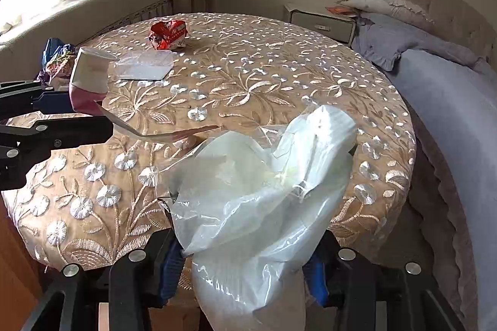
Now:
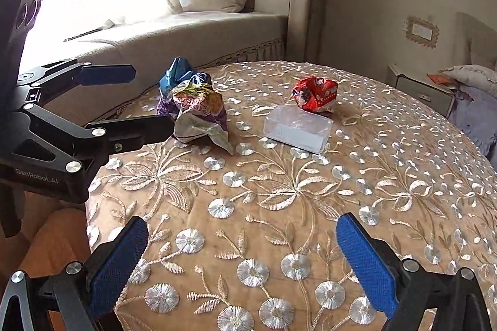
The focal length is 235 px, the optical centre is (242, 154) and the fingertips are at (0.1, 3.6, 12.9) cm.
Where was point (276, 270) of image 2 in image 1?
[111, 166]
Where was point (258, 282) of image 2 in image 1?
[97, 176]
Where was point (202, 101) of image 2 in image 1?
[64, 65]
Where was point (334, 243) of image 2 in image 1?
[159, 139]
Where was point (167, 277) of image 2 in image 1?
[43, 191]
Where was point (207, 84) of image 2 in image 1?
[70, 51]
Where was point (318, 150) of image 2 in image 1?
[162, 77]
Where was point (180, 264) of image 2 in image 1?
[51, 180]
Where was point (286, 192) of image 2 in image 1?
[127, 113]
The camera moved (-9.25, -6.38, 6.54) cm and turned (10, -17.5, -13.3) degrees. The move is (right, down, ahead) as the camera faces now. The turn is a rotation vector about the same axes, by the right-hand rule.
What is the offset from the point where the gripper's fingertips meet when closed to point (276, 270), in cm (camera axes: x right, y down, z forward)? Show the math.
In image 1: (111, 166)
Lens distortion: too large to triangulate
Estimated depth ≈ 16.7 cm
Right of the camera ≈ 2.7 cm
Down from the camera ≈ 9.1 cm
Offset = (right, down, depth) − fingertips = (2.7, 9.1, 16.7) − (0.1, 3.6, 12.9) = (2.6, 5.5, 3.8) cm
Between the fingers? no
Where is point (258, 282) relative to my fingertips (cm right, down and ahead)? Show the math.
In image 1: (97, 176)
Lens distortion: too large to triangulate
Estimated depth ≈ 15.8 cm
Right of the camera ≈ 1.2 cm
Down from the camera ≈ 9.6 cm
Offset = (right, down, depth) − fingertips = (1.2, 9.6, 15.8) − (0.1, 3.6, 12.9) = (1.1, 6.0, 2.9) cm
Between the fingers? no
